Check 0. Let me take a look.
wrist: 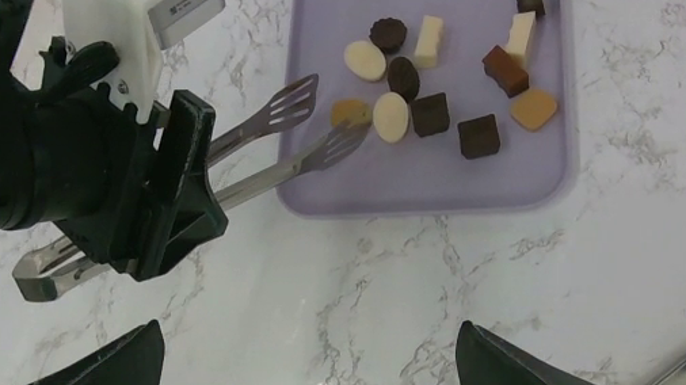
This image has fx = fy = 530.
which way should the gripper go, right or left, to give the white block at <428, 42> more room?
left

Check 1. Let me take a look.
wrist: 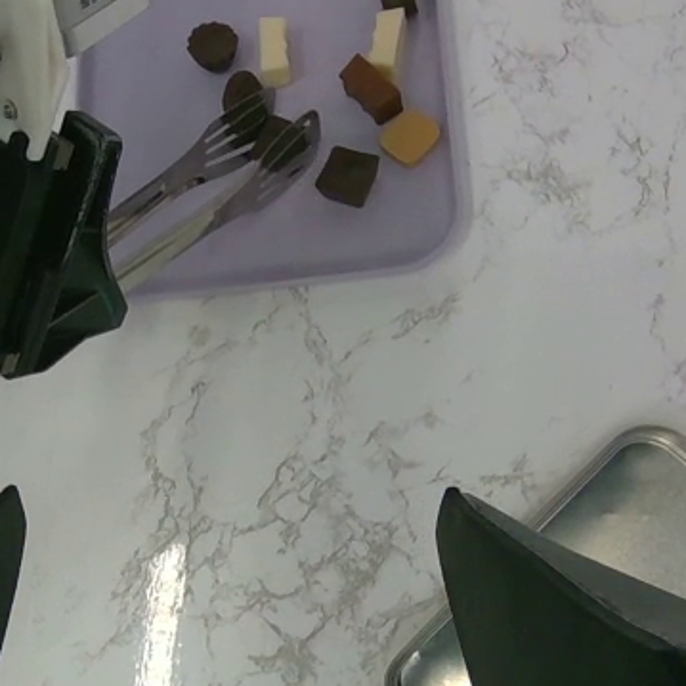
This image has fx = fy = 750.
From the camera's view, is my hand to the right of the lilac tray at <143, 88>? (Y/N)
Y

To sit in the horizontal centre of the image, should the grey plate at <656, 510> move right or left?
left

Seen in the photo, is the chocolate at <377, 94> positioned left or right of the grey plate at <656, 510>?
left

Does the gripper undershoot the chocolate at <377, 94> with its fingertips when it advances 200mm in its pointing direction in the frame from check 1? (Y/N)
Y

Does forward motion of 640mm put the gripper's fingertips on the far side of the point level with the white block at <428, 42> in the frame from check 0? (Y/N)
Y

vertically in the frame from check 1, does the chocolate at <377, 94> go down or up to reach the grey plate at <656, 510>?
down

